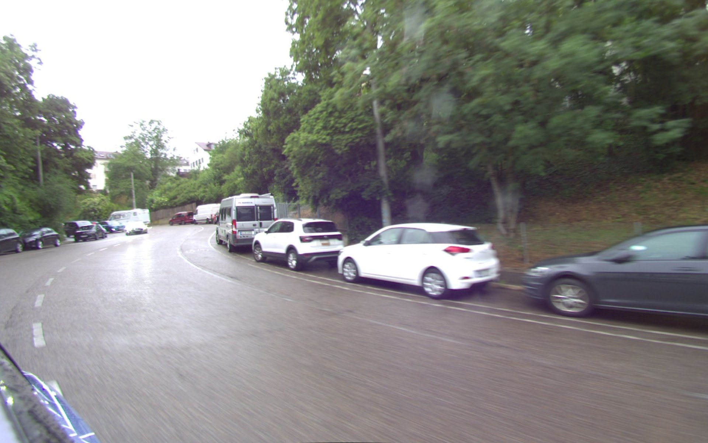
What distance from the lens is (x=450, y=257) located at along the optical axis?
7037 millimetres

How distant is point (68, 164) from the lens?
36503 millimetres

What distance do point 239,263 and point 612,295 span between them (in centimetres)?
1114

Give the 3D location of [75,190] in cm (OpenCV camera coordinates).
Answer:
(-2922, -313, 3939)

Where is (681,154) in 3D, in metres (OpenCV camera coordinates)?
(14.96, -2.87, 16.53)

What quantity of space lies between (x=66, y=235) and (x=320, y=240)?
136 feet

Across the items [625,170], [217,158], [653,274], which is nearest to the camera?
[653,274]

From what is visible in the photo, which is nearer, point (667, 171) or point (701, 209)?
point (701, 209)

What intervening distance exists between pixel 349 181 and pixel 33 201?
30885 millimetres

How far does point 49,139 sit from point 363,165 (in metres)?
36.3

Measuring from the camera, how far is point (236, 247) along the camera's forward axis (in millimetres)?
15750

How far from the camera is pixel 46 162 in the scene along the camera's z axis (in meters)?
36.4

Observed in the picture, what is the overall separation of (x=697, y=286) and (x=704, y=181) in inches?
545

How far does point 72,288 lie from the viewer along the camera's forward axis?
8.64 metres

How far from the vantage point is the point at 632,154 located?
61.2 feet

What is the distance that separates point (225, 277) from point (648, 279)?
931 cm

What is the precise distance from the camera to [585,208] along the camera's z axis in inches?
576

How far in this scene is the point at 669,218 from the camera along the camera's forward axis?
1247 centimetres

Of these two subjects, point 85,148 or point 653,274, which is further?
point 85,148

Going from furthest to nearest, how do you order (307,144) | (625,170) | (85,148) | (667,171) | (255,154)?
(85,148)
(255,154)
(625,170)
(667,171)
(307,144)

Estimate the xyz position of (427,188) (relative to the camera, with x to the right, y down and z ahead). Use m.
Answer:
(4.52, -1.77, 20.93)

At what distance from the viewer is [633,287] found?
5.32 m

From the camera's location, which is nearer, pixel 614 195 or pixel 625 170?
pixel 614 195
